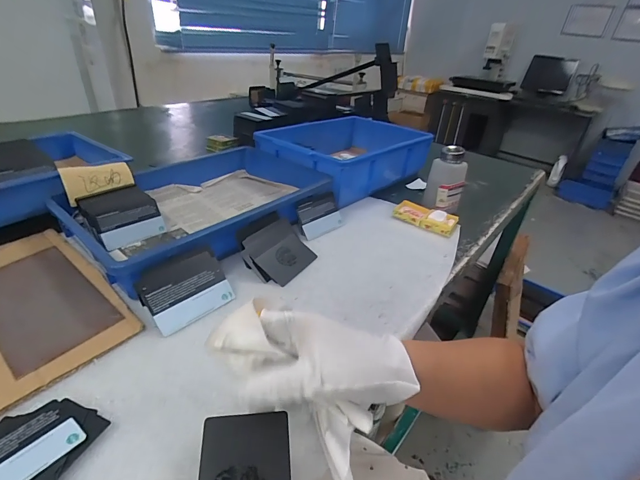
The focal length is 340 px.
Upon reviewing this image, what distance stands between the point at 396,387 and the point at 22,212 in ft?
1.721

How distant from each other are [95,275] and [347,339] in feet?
1.117

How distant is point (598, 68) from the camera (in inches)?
83.70

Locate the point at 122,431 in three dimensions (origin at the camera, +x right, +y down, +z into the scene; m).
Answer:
(-0.161, 0.156, 0.274)

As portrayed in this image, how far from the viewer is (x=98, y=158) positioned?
2.127 feet

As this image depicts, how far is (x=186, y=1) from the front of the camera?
1692mm

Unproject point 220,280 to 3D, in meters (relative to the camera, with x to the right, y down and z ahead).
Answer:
(-0.121, 0.049, 0.410)

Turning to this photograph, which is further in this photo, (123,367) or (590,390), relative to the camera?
(123,367)

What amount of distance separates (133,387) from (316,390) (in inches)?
7.63

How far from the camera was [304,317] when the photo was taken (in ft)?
0.827

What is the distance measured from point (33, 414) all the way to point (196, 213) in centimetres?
35.9

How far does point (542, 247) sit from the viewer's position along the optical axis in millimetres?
2003

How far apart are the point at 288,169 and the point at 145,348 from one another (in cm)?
40.0

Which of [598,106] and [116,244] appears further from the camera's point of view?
[598,106]

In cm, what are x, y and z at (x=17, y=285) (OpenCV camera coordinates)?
(-35.0, 5.3, 39.0)

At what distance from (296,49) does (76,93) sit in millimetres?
1502

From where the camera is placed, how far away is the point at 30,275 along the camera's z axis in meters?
0.406

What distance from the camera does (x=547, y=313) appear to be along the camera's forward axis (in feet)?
1.015

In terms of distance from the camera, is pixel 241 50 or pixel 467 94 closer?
pixel 241 50

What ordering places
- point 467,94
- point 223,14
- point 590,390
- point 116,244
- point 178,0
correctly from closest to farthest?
point 590,390
point 116,244
point 178,0
point 223,14
point 467,94

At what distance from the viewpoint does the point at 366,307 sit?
41.6cm

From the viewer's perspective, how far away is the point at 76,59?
3.874ft

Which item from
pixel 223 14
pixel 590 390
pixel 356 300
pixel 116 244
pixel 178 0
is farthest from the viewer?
pixel 223 14
